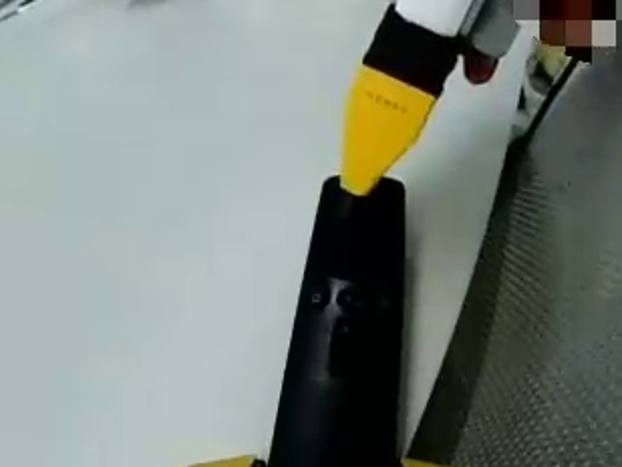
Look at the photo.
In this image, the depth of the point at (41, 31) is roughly 47cm.
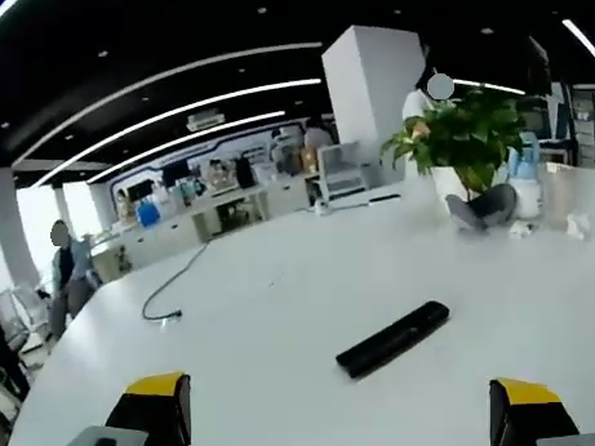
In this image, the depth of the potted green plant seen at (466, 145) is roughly 51cm.
